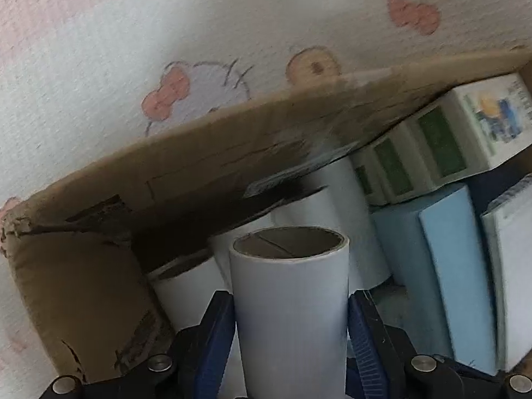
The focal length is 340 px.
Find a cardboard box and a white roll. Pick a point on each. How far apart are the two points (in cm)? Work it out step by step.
Cardboard box: at (59, 229), depth: about 9.0 cm
White roll: at (289, 276), depth: about 10.0 cm
Difference across the image: about 7.7 cm
Depth difference = 10.0 - 9.0 = 1.0 cm
Straight-line distance = sqrt(difference across the image^2 + depth difference^2) = sqrt(7.7^2 + 1.0^2) = 7.8 cm
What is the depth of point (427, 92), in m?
0.147
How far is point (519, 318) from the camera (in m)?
0.191
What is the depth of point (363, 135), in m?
0.187
